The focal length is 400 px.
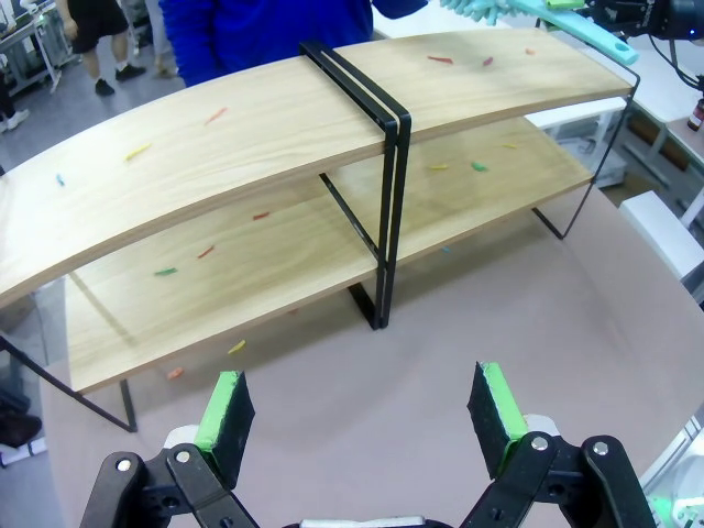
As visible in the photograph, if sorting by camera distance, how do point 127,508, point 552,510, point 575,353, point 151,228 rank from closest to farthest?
point 127,508, point 151,228, point 552,510, point 575,353

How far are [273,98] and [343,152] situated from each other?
113mm

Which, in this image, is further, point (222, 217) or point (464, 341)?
point (464, 341)

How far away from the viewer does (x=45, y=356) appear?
136.7 centimetres

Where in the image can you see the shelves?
[276,122]

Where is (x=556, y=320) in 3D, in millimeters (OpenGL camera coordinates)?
(338, -84, -599)

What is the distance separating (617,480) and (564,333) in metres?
0.590

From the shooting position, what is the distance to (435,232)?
0.495m

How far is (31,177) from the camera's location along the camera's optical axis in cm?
31.4

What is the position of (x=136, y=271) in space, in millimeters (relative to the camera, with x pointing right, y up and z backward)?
(-278, -2, -465)

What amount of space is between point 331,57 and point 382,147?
150 mm

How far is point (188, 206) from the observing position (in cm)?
28.0

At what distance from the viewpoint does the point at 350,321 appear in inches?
23.76

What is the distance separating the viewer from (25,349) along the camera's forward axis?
1375 mm

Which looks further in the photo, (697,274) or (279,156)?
(697,274)

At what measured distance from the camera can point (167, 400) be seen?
0.526m

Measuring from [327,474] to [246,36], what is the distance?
0.793 meters

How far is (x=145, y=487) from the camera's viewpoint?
78 millimetres
